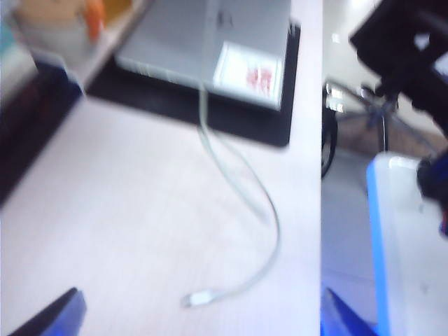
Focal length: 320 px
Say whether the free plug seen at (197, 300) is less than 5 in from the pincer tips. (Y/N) N
